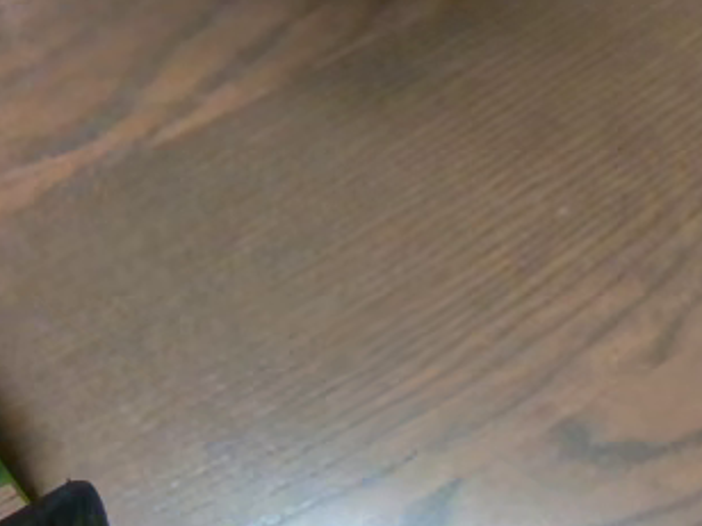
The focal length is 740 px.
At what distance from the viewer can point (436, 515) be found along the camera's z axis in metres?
0.304

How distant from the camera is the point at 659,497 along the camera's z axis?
0.978ft

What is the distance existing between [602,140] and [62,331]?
237 mm

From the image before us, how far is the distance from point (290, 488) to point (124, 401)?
0.247ft

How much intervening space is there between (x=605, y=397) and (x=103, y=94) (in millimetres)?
244

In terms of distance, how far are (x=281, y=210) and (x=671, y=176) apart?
6.62 inches

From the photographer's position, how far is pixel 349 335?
0.310m

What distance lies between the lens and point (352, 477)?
30.7 centimetres

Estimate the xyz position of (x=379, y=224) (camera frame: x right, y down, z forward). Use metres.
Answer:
(0.013, -0.016, 0.312)

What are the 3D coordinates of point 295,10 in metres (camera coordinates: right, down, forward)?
(-0.022, -0.107, 0.320)

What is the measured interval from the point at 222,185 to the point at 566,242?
0.146 m

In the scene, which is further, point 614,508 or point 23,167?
point 23,167

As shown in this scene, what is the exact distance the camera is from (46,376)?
31.6 cm

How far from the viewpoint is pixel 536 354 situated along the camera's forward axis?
1.001 feet

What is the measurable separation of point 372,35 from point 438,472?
0.187 metres

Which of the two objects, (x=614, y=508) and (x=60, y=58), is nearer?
(x=614, y=508)

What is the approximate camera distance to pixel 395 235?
1.022 ft

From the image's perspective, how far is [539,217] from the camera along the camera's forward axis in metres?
0.308

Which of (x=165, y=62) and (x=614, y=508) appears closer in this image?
(x=614, y=508)

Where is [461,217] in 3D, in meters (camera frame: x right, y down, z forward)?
(0.048, -0.019, 0.310)

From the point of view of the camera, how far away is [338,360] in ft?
1.017
